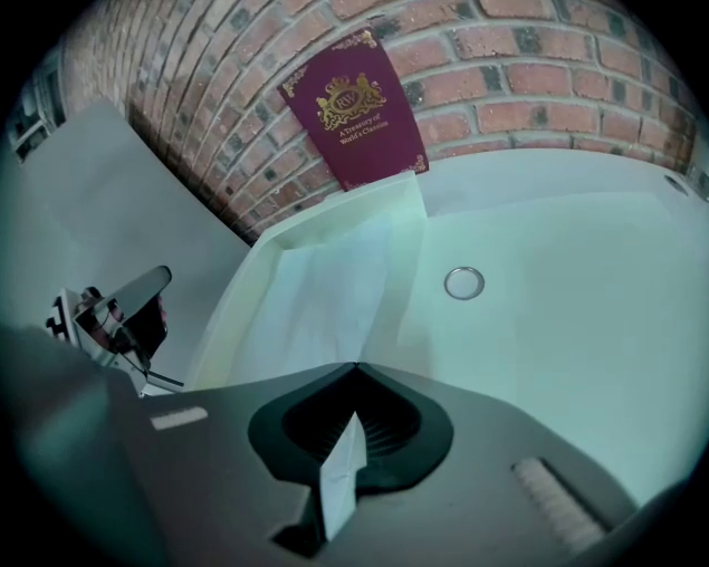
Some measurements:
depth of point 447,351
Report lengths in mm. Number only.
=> 95
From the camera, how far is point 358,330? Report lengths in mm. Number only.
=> 135
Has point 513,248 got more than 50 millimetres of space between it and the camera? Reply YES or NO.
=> YES
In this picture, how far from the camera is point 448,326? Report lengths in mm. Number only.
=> 102
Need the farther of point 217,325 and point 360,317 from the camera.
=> point 217,325
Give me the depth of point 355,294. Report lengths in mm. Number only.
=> 155
